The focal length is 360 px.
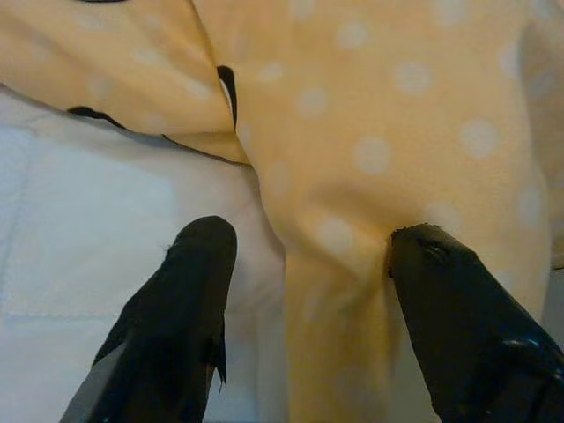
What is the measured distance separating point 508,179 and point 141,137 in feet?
0.492

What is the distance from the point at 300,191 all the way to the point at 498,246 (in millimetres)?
59

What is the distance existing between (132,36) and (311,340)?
0.466 ft

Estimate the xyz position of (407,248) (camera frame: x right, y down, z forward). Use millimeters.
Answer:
(32, 9, 89)

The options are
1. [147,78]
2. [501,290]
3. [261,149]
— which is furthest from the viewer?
[147,78]

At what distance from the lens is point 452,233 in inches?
3.86

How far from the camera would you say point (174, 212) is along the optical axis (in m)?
0.156

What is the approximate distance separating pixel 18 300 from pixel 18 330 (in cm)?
1.1

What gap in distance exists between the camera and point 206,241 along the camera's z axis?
0.085m

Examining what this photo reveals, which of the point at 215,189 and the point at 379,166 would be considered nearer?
the point at 379,166

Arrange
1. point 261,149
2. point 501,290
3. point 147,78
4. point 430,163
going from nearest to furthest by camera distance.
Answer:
point 501,290, point 430,163, point 261,149, point 147,78

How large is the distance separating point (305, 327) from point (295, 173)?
0.047 m

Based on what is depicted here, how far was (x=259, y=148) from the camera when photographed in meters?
0.125

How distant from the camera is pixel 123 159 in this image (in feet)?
0.538

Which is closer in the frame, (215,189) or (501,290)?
(501,290)

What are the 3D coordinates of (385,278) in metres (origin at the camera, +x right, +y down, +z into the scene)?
(0.029, 0.018, 0.101)

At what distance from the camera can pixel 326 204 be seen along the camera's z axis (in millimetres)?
103

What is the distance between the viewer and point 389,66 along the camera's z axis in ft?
0.336

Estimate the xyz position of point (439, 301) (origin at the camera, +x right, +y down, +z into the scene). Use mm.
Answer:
(32, 18, 73)

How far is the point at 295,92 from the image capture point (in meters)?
0.115

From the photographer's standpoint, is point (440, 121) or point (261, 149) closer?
point (440, 121)

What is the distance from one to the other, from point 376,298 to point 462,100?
60mm

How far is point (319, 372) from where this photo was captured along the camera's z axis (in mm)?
101
